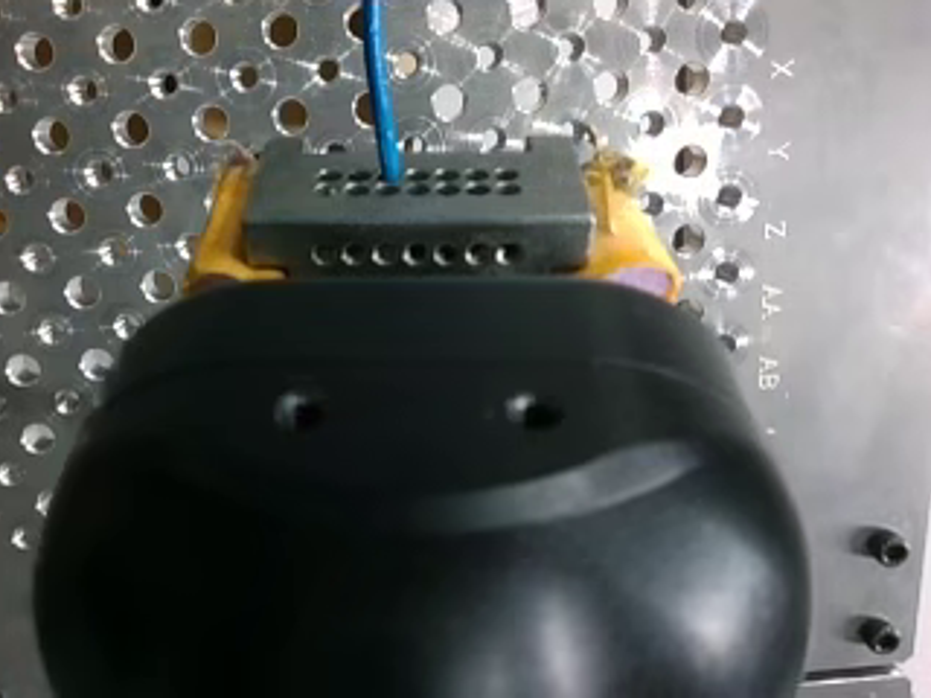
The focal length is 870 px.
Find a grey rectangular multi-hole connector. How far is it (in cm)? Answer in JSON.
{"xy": [487, 210], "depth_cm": 11.9}
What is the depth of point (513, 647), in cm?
6.6
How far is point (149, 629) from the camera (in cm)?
7.3
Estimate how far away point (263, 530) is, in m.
0.07
